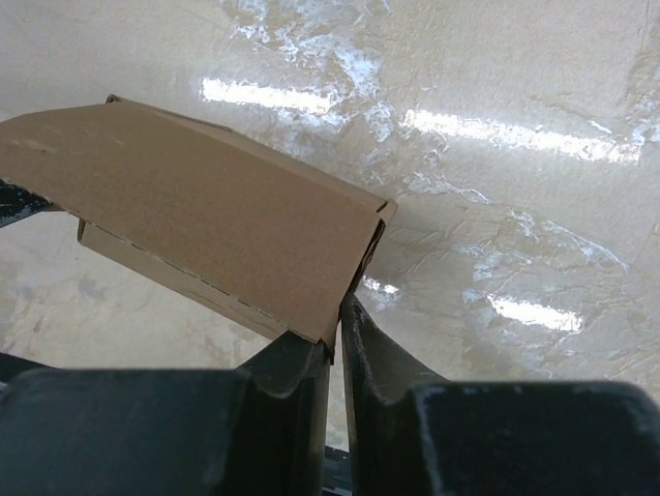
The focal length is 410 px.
Prompt: Going by depth from the camera, is the surface at (348, 84) the nearer one relative to the surface at (54, 248)?
Response: Yes

Prompt: Going by depth from the camera, is the surface at (81, 193) the nearer one relative to the surface at (430, 217)?
Response: Yes

Prompt: Going by depth from the camera, is the surface at (339, 370) the nearer one relative to the surface at (528, 217)?
Response: No

Prompt: Roughly how far is the surface at (54, 248) from the surface at (348, 84) in the actual scene, in centimetres?
Response: 23.7 centimetres

Prompt: The surface at (81, 193) to the surface at (339, 370), how far, in centimetres?
Response: 19.0 centimetres

Prompt: Say the depth of the surface at (153, 37). (Unit: centimetres)
Response: 25.2 centimetres

Prompt: How long would a straight line from the surface at (528, 217) to the surface at (430, 217) be, in centimetres?
Response: 5.3 centimetres

